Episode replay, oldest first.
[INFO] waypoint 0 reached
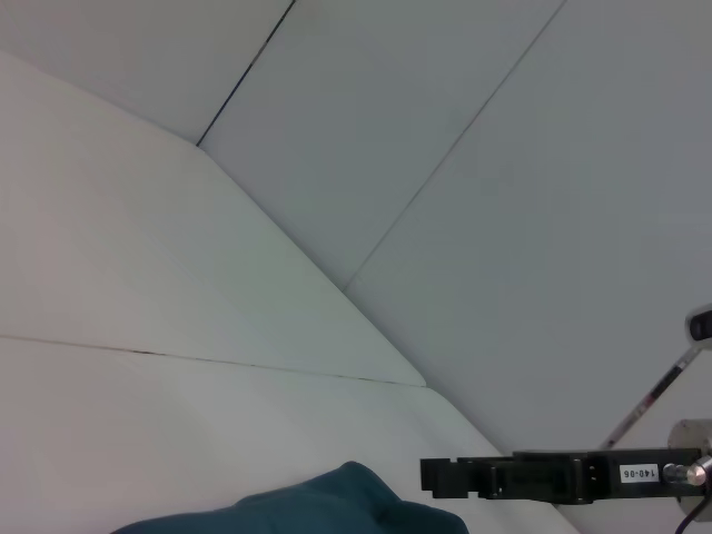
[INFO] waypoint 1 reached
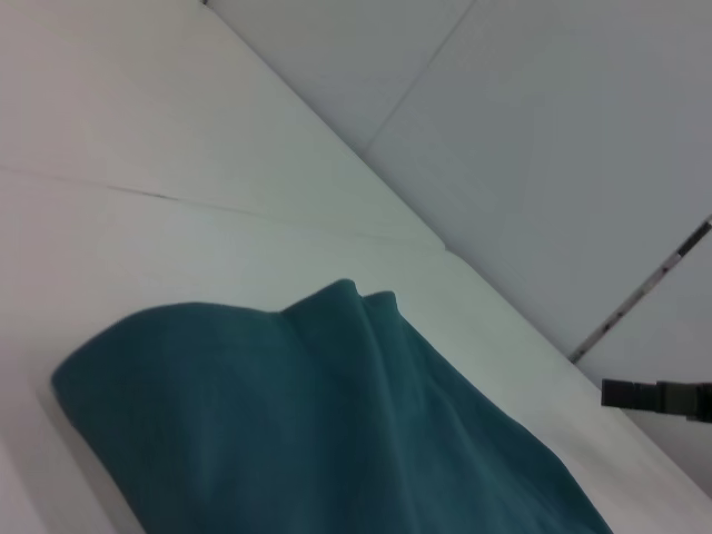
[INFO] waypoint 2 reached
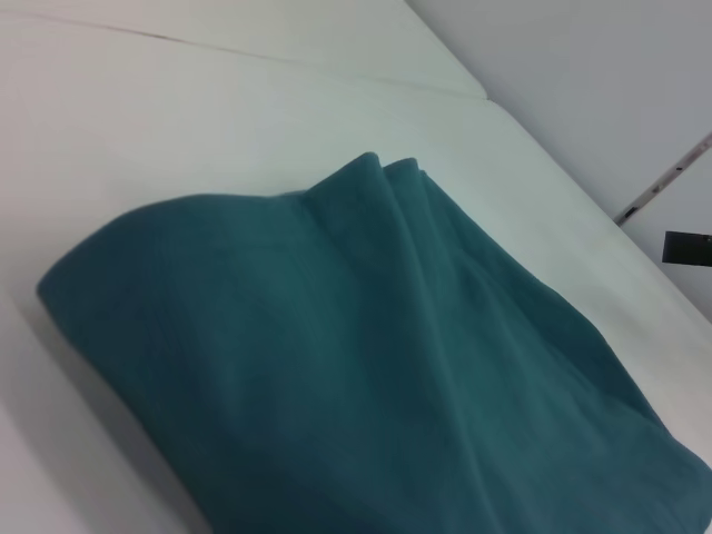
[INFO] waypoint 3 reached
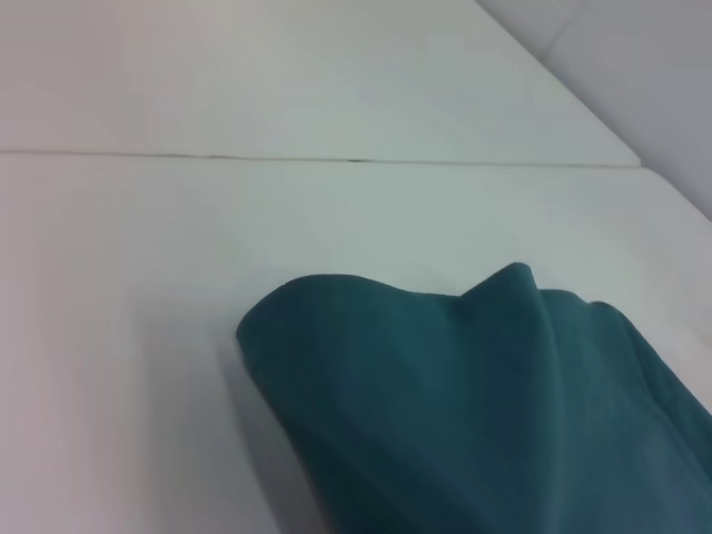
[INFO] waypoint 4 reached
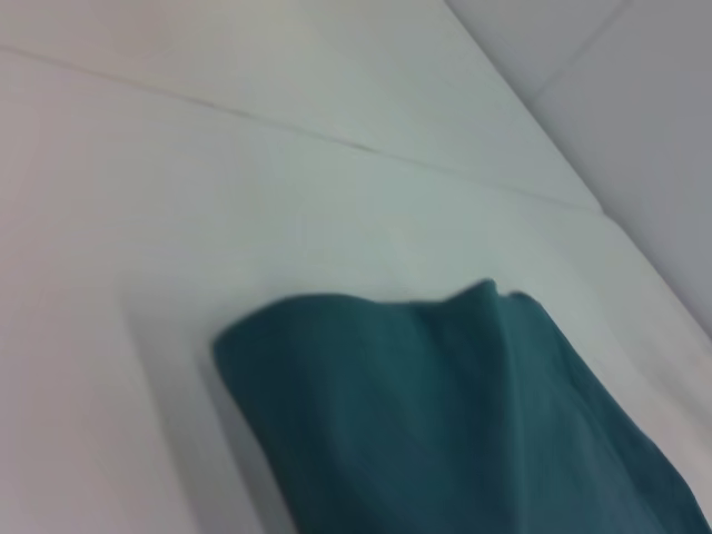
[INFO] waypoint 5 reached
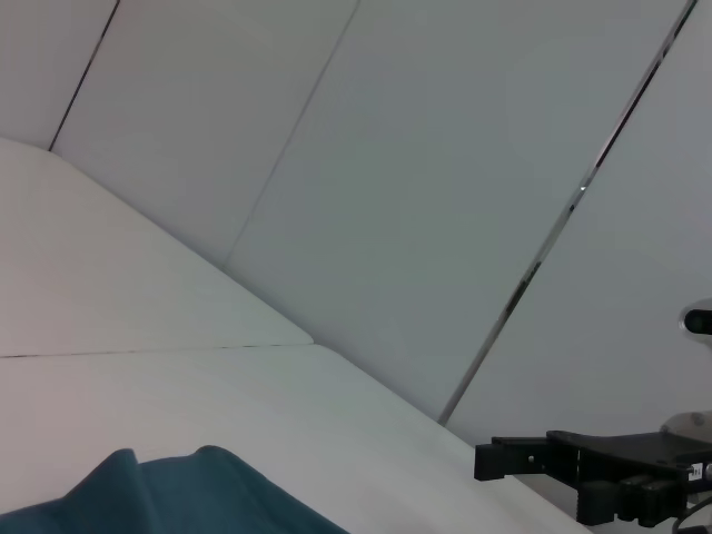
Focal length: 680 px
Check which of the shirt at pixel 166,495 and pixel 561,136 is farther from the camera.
Pixel 561,136
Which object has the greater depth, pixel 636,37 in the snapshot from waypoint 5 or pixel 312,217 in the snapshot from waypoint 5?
Pixel 312,217 in the snapshot from waypoint 5
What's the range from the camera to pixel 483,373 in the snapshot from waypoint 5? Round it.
Approximately 83 cm
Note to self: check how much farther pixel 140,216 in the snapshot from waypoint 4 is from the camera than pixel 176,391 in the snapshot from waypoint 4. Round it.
Approximately 5 cm
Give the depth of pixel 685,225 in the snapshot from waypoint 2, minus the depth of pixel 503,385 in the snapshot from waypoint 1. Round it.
12 cm
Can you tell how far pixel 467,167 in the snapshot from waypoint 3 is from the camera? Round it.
Approximately 52 cm
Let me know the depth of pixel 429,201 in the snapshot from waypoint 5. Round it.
Approximately 87 cm
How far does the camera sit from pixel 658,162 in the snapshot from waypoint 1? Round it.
Approximately 72 cm
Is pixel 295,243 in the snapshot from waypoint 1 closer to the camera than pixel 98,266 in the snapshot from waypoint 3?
No
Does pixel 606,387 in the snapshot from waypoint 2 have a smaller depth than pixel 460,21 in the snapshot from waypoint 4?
Yes
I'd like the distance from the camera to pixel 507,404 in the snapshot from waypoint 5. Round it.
Approximately 81 cm
